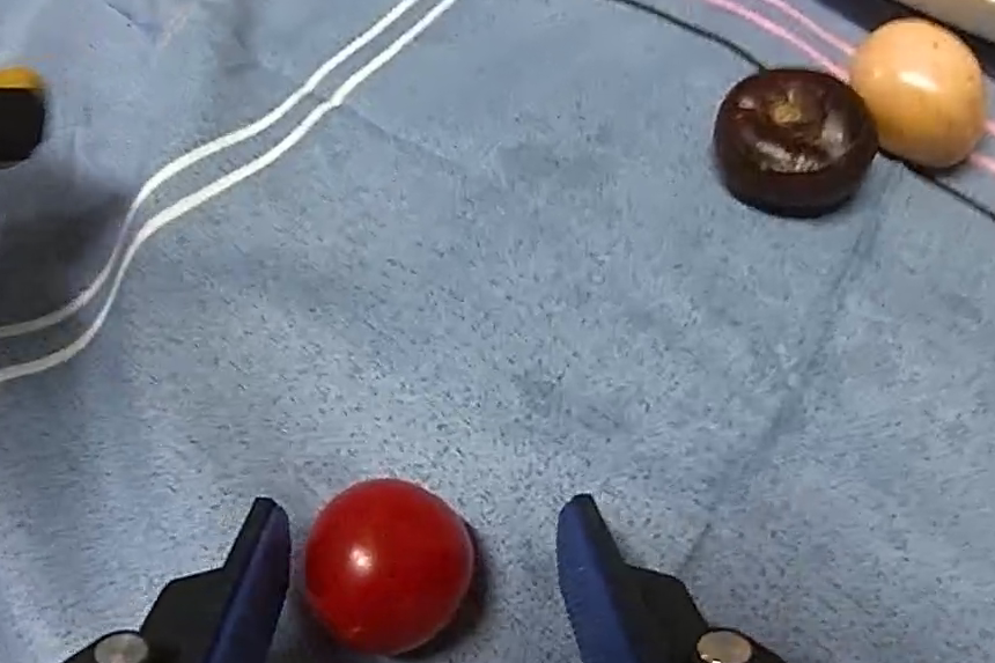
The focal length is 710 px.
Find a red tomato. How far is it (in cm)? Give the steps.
Location: (390, 566)
Endpoints: (311, 527), (459, 609)
Apparent size = sqrt((459 - 311)^2 + (609 - 527)^2) = 169 px
Actual size ≈ 2.9 cm
Distance = focal length * actual size / apparent size = 710 * 2.9 / 169 = 12.2 cm
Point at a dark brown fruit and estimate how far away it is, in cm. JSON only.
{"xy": [795, 141], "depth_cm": 14.9}
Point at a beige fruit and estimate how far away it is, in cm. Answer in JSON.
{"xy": [919, 91], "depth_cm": 14.5}
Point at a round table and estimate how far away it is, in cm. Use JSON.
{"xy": [552, 297], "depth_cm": 16.1}
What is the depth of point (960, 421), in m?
0.12
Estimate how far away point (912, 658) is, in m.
0.10
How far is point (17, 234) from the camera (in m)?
0.20
